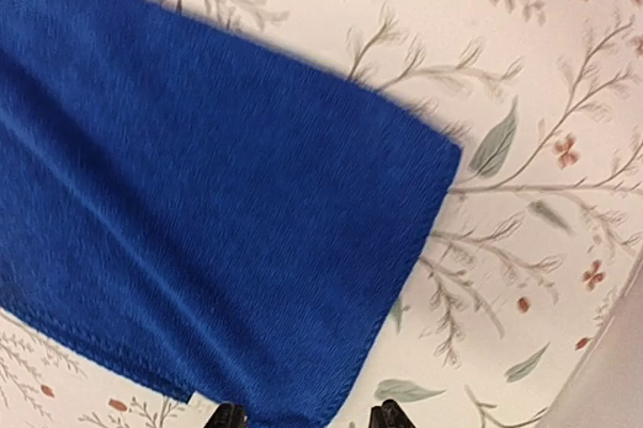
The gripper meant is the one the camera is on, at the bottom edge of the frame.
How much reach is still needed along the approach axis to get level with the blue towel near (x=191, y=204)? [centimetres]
6.9

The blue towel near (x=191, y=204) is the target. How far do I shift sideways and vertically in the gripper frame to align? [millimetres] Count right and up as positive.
-40, 26

